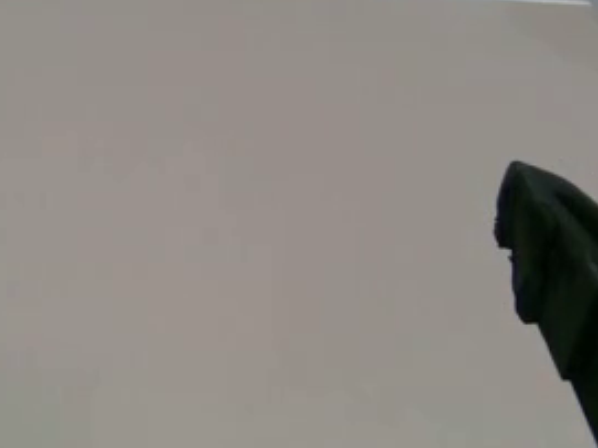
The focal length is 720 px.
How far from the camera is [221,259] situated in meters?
0.41

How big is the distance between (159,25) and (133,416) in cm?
34.3

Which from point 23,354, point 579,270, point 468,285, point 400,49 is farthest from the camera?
point 400,49

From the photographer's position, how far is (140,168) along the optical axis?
1.472 feet

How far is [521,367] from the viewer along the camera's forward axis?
1.283ft

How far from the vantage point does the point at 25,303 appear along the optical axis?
36.5 centimetres

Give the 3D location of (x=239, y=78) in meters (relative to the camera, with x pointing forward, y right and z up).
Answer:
(0.534, -0.046, 0.108)

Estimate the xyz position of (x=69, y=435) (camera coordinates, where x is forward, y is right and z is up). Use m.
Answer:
(0.321, -0.105, -0.097)

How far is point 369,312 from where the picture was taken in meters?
0.40

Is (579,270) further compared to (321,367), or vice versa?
(321,367)

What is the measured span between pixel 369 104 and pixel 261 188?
0.404ft

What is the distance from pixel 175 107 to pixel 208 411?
234mm

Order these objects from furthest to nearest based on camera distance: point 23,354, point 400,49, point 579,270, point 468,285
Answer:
1. point 400,49
2. point 468,285
3. point 23,354
4. point 579,270

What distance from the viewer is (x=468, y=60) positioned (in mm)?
593

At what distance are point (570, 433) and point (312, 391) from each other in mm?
122

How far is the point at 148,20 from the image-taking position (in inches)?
22.49

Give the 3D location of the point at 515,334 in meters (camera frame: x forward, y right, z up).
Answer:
(0.405, 0.110, -0.058)

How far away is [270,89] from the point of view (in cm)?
52.8

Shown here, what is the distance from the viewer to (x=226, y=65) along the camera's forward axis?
1.780 ft

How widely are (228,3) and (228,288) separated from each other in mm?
305

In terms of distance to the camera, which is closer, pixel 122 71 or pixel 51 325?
pixel 51 325

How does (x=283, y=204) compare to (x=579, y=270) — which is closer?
(x=579, y=270)

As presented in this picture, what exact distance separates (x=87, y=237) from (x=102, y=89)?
143 mm
